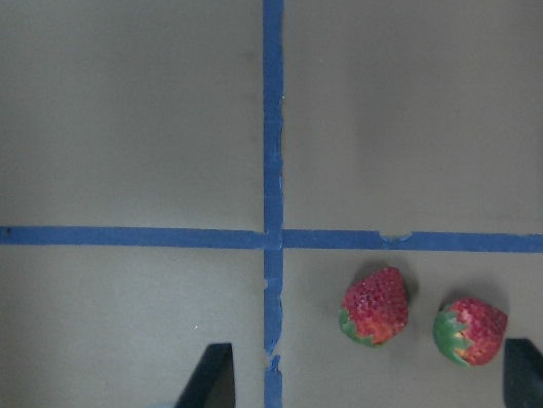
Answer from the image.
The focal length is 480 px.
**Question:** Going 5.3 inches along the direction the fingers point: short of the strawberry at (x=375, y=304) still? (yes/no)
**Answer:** no

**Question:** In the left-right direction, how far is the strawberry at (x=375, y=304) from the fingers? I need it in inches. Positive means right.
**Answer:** +0.3

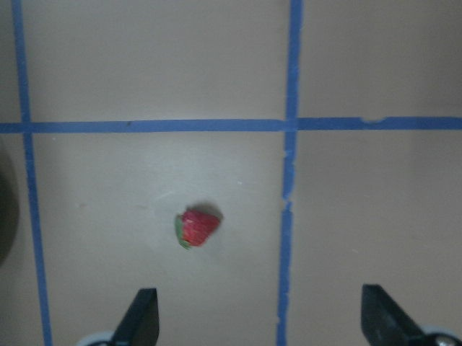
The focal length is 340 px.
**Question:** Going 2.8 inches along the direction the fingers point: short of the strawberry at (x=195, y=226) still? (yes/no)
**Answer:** yes

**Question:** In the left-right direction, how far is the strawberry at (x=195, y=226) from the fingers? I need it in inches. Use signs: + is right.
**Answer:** -1.7

